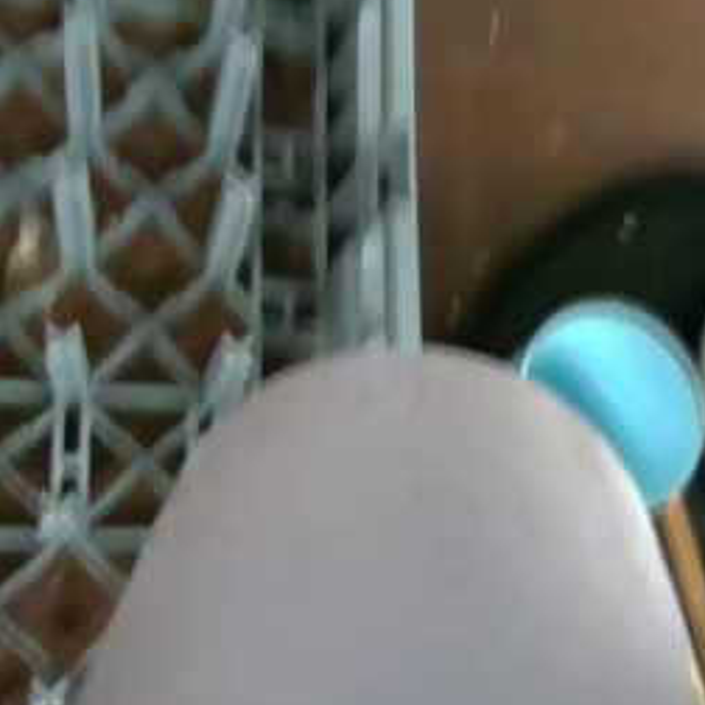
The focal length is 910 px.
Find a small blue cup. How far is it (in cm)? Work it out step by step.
Pixel: (608, 356)
Opposite edges: (557, 312), (700, 458)
Apparent span = sqrt((700 - 557)^2 + (458 - 312)^2) = 204 px
True span ≈ 7.6 cm
Depth = focal length * true span / apparent span = 910 * 7.6 / 204 = 33.9 cm
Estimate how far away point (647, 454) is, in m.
0.349
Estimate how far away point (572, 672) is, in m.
0.070
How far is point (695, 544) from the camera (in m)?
0.427
